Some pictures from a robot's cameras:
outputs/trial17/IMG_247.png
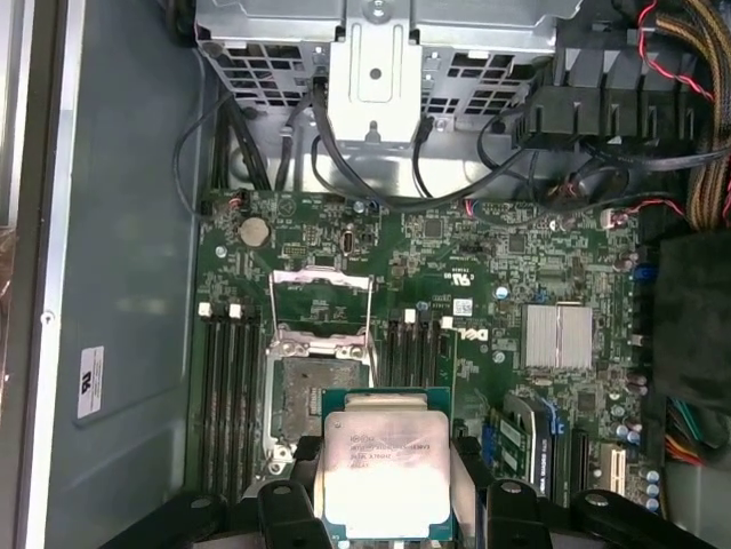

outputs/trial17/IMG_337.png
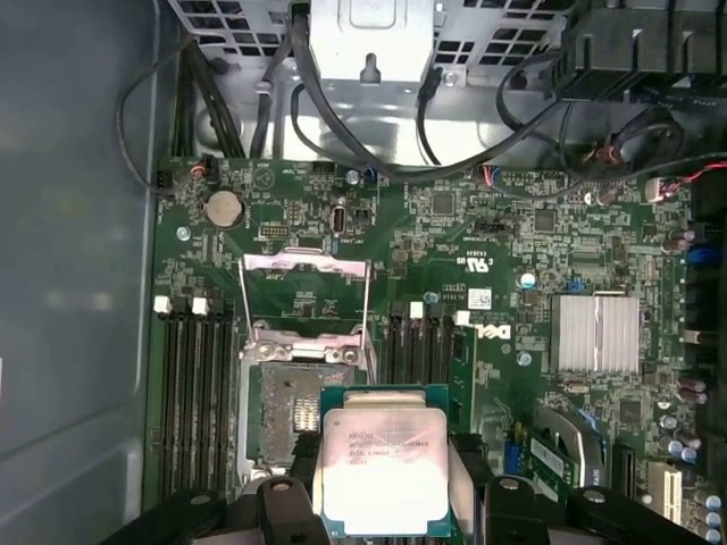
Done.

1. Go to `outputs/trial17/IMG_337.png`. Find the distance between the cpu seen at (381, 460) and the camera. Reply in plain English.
155mm or so.
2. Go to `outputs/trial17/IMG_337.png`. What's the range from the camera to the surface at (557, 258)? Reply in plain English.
It's roughly 254mm from the lens.
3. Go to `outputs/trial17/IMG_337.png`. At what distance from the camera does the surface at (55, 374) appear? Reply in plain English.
That's 179mm.
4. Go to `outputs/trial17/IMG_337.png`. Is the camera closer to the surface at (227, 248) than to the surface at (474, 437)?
No
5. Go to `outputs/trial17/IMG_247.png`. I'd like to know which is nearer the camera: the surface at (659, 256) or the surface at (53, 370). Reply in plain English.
The surface at (53, 370) is closer.
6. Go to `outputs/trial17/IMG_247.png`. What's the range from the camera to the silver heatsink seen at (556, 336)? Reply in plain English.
The depth is 300mm.
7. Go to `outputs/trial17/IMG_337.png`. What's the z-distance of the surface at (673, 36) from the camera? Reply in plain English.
I'd estimate 182mm.
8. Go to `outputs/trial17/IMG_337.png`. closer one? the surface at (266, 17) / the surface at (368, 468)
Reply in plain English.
It's the surface at (368, 468).
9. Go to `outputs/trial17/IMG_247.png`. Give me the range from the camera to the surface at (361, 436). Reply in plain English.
It's roughly 155mm from the lens.
